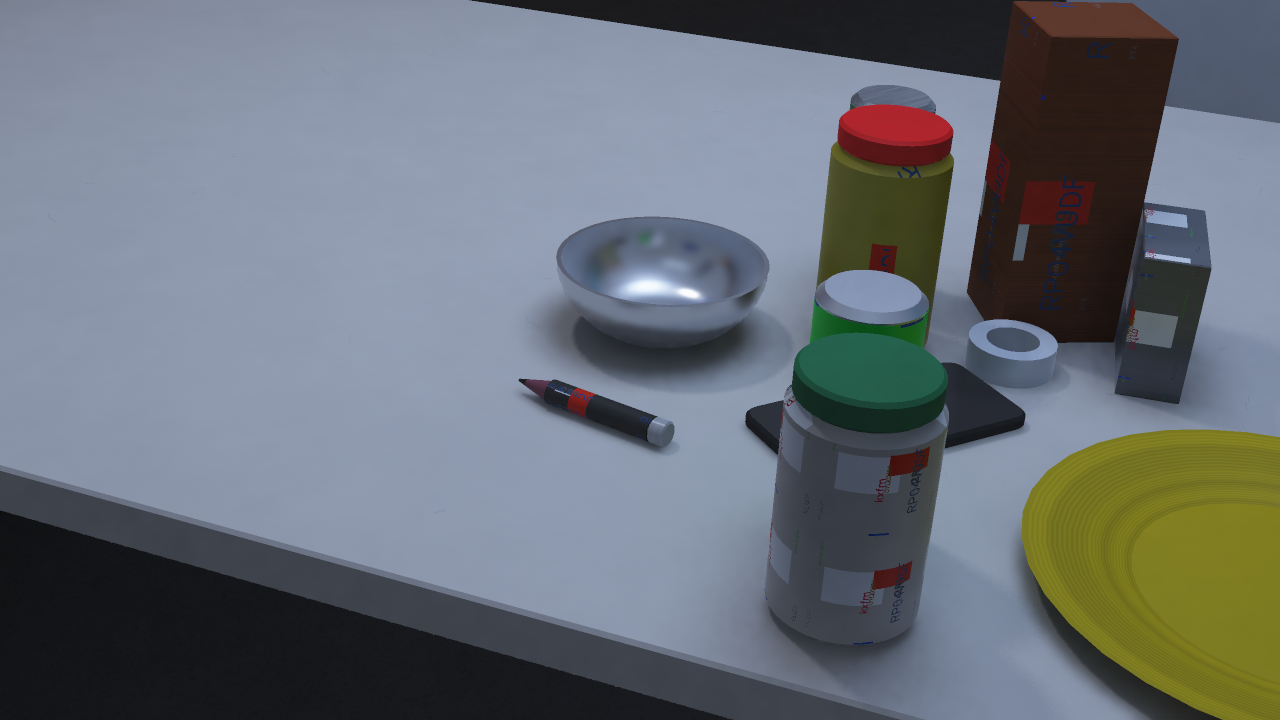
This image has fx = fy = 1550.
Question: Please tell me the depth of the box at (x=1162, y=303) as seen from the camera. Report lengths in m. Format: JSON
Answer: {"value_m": 0.888}

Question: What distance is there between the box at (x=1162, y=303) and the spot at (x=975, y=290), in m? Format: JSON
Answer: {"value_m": 0.151}

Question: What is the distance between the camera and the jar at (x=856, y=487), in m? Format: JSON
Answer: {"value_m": 0.656}

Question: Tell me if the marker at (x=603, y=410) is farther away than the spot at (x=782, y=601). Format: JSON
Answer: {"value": true}

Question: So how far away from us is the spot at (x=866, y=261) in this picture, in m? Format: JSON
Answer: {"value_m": 0.907}

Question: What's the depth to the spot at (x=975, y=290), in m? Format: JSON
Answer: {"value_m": 1.016}

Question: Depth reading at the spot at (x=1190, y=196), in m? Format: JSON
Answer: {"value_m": 1.205}

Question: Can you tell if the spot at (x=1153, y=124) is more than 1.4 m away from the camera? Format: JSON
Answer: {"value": false}

